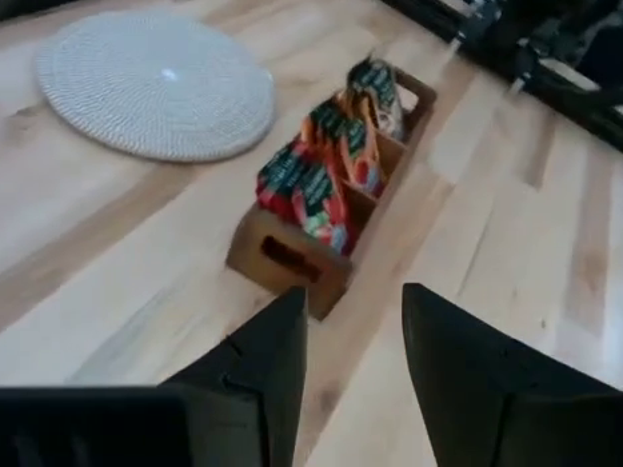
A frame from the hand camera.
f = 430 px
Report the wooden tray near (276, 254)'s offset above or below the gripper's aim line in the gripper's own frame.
down by 2.1 inches
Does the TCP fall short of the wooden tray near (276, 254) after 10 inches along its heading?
no
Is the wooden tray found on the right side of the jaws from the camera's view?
no
